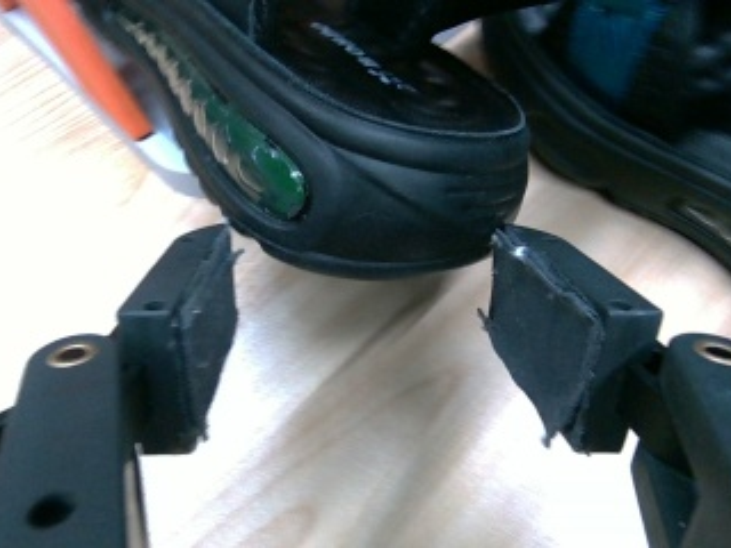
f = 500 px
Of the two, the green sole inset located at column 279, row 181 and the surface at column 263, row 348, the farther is the surface at column 263, row 348.
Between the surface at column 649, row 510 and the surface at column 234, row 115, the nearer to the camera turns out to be the surface at column 649, row 510.
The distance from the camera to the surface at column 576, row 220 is 15.0 centimeters.
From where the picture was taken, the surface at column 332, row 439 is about 12.0 centimeters away.
